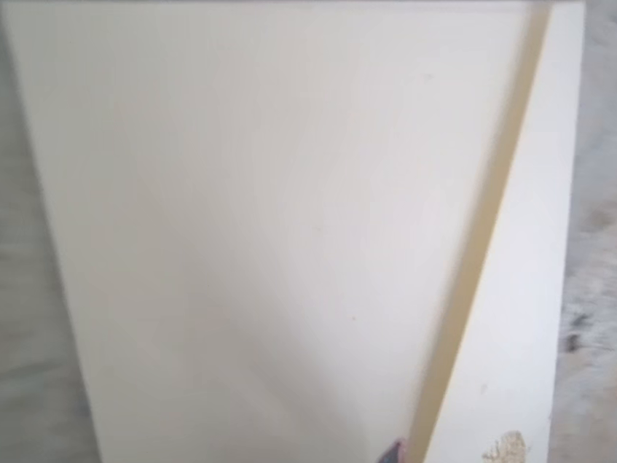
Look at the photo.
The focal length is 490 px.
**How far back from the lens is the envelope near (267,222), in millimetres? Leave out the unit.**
87

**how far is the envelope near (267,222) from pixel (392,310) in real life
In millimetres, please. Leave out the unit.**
34

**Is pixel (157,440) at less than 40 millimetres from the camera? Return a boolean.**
False

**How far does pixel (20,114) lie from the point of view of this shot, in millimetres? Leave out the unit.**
68

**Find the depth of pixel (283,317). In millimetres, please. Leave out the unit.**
91

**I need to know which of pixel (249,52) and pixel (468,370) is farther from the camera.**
pixel (468,370)

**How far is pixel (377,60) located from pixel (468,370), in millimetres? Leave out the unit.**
70

